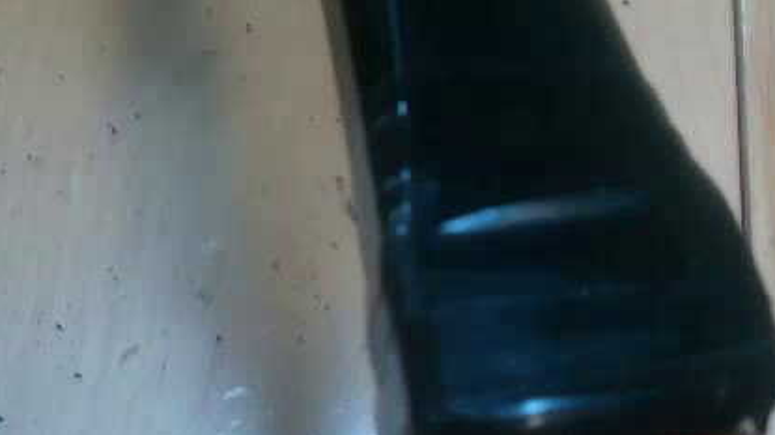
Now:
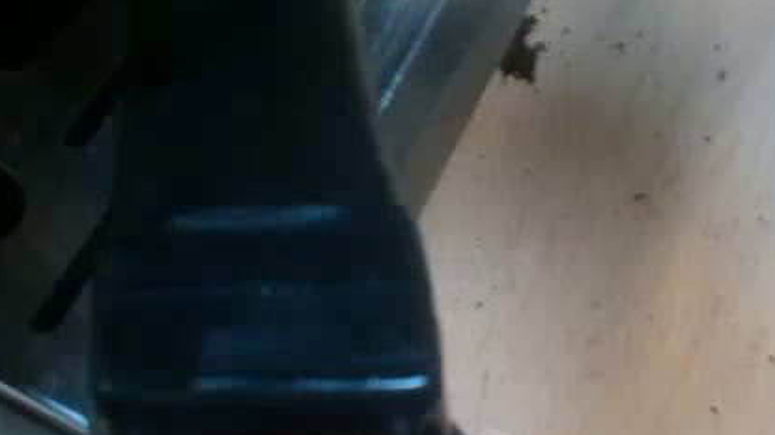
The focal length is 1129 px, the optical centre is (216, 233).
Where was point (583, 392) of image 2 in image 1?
out of view
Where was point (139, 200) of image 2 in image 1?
moved
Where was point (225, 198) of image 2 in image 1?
moved
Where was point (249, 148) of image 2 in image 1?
moved
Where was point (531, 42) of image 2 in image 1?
out of view
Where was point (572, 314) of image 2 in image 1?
out of view
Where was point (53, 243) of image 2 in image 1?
out of view
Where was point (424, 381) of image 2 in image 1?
on the gripper
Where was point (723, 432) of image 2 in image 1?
out of view
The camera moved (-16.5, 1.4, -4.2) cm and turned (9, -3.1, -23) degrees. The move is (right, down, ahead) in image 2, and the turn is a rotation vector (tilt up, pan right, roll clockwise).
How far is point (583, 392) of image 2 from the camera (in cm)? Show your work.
In image 1: out of view, so can't triangulate
Depth by eye ≈ 26.4 cm
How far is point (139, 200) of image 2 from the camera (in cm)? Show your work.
In image 1: it moved, so can't triangulate
Depth by eye ≈ 9.1 cm
